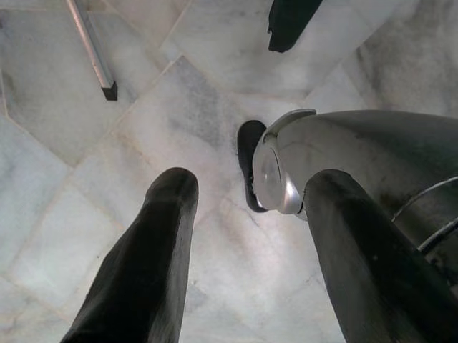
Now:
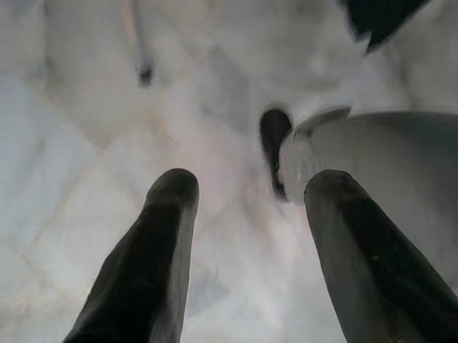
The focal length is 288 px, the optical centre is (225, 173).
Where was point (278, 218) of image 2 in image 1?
[252, 227]
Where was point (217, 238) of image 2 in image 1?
[194, 249]
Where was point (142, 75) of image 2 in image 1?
[106, 90]
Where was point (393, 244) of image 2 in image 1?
on the gripper
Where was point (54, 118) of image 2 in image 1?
[20, 138]
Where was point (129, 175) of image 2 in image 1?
[103, 192]
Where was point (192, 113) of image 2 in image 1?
[161, 127]
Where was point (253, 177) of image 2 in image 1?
[227, 189]
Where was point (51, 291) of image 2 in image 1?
[35, 305]
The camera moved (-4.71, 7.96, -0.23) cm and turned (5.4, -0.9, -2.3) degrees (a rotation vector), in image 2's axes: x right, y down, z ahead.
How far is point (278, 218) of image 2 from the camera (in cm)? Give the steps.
In image 1: (252, 227)
Lens distortion: small
Without the rotation = (252, 227) rotated by (-5.4, 0.9, 2.3) degrees = (254, 257)
Parallax in y = 257 - 218 = 39 px
Pixels from centre = 257 - 173 = 84 px
Depth = (focal length · move down - pixels from centre · move ahead) / parallax = (288 · 7.96 - 84 · (-0.23)) / 39 = (2292.48 - (-19.32)) / 39 = 2311.8 / 39 = 59.3 cm
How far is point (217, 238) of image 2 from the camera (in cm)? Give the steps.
In image 1: (194, 249)
Lens distortion: small
Without the rotation = (194, 249) rotated by (-5.4, 0.9, 2.3) degrees = (194, 277)
Parallax in y = 277 - 238 = 39 px
Pixels from centre = 277 - 173 = 104 px
Depth = (focal length · move down - pixels from centre · move ahead) / parallax = (288 · 7.96 - 104 · (-0.23)) / 39 = (2292.48 - (-23.92)) / 39 = 2316.4 / 39 = 59.4 cm
